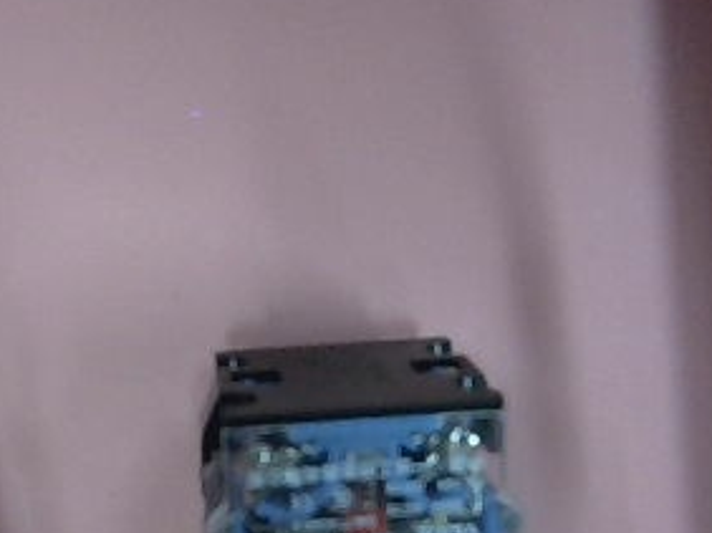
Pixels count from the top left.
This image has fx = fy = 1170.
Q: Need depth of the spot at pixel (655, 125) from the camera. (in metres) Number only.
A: 0.160
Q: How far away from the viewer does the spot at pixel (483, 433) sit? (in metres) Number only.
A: 0.132
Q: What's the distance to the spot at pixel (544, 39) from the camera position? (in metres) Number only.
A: 0.155
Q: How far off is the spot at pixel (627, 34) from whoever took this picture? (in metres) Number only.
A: 0.157
